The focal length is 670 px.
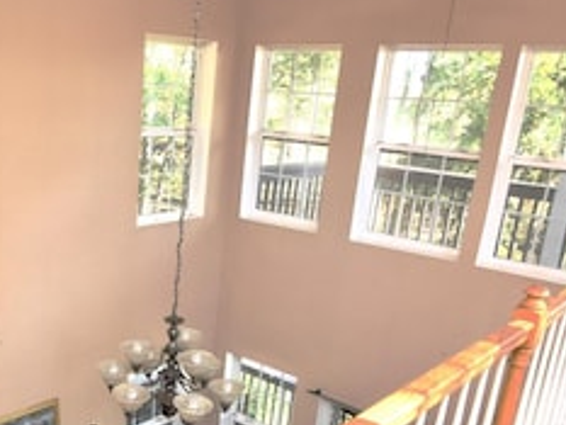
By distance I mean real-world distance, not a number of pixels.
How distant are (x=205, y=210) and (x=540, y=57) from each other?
2825 millimetres

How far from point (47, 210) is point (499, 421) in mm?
3428

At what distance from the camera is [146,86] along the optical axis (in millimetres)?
5356

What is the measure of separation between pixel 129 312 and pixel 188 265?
0.80m

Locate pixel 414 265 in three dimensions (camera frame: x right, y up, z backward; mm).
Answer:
(978, -449, -5512)

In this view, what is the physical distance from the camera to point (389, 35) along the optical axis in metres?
5.46

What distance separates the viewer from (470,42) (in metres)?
5.17

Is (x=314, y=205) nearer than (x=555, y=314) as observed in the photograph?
No

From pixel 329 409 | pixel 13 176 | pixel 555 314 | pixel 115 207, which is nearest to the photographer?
pixel 555 314

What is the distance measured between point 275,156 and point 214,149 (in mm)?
553

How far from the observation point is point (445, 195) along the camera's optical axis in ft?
17.9

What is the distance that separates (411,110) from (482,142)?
61cm

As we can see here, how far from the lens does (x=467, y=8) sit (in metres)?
5.16

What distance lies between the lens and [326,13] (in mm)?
5706

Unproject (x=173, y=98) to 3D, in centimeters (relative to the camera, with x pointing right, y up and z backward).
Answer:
(-95, 93, -567)

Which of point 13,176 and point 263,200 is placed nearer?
point 13,176

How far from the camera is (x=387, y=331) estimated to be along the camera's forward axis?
18.5 ft

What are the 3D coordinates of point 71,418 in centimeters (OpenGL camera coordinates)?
(-170, -165, -504)

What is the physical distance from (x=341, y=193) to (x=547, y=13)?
1.87 m

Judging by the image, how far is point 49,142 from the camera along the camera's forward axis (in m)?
4.53

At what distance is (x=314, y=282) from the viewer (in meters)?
5.96

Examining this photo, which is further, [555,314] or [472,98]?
[472,98]

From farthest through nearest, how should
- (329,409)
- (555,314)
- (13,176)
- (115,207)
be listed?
(329,409) > (115,207) > (13,176) > (555,314)
